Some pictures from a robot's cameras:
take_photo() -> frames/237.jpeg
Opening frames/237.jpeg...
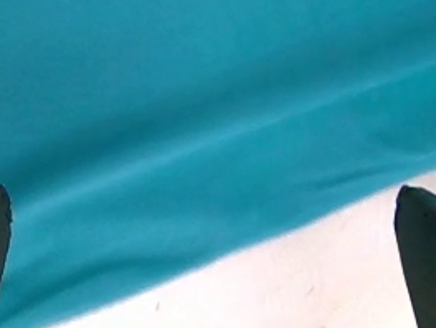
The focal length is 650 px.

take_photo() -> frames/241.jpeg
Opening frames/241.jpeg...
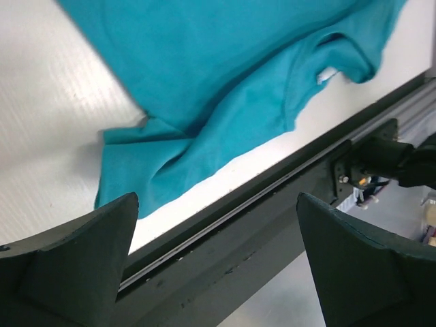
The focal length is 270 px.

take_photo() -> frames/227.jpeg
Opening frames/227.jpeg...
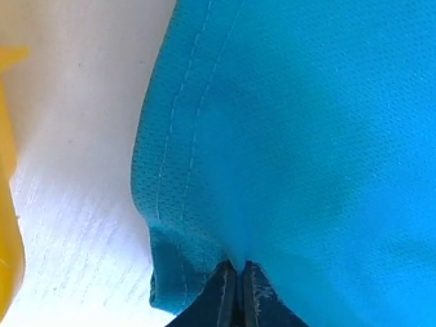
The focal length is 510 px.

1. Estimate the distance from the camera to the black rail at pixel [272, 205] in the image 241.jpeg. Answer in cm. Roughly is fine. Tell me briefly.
36 centimeters.
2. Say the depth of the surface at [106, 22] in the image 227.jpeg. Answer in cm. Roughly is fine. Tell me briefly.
About 13 centimeters.
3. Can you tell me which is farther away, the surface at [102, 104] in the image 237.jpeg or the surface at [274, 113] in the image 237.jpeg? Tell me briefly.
Probably the surface at [274, 113] in the image 237.jpeg.
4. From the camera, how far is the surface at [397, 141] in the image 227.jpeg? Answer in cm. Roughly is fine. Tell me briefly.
It's roughly 14 centimeters from the lens.
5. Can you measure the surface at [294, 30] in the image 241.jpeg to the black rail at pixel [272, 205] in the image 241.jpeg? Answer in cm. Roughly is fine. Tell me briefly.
22 centimeters or so.
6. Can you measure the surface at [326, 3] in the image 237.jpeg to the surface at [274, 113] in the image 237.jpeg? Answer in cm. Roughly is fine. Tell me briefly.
roughly 5 centimeters
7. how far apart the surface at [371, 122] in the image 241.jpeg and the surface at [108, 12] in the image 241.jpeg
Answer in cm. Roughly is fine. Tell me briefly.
That's roughly 44 centimeters.
